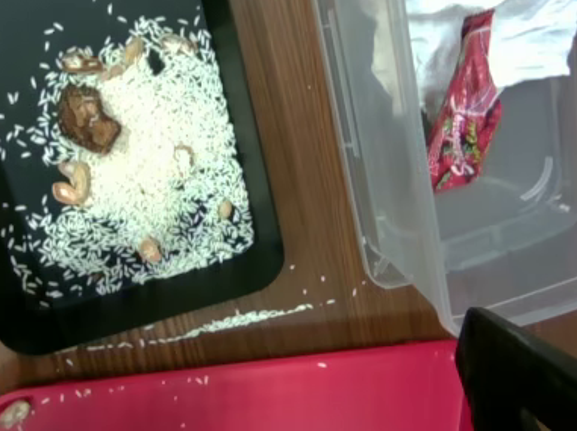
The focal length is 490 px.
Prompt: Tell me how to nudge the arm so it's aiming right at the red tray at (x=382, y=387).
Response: Shift 5.2 inches right and 10.8 inches down.

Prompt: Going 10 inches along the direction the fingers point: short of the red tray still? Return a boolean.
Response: False

